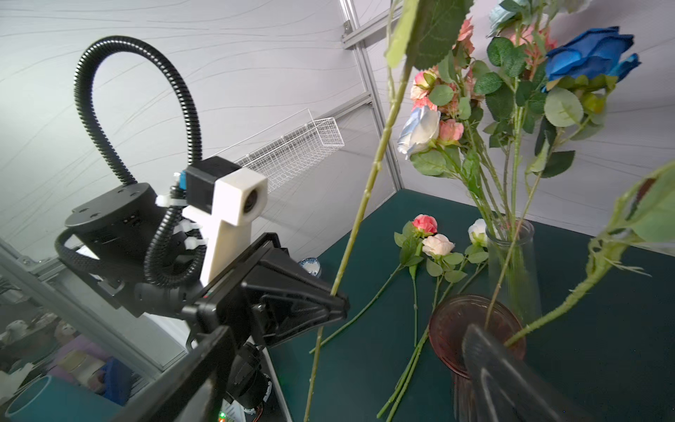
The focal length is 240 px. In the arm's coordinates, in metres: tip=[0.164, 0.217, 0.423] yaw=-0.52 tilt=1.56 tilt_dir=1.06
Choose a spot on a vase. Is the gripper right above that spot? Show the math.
Vase: pixel (460, 311)
Where the gripper would land: below the picture
Offset right in the picture ≈ 0.085 m
Offset up in the picture ≈ 0.156 m
Picture right, in the arm's axes = (cos(yaw), sin(yaw)) = (cos(-0.52), sin(-0.52)) = (0.868, -0.497)
Picture up, in the arm's axes = (-sin(yaw), cos(yaw)) = (0.497, 0.868)
Move = offset right × picture right + offset up × picture up = 0.085 × (0.868, -0.497) + 0.156 × (0.497, 0.868) = (0.151, 0.093) m
Target = tip + move = (0.164, 0.217) + (0.151, 0.093) = (0.315, 0.310) m
Distance to move = √(0.151² + 0.093²) = 0.177 m
Lined up (within 0.02 m)? 0.177 ≥ 0.02, so no
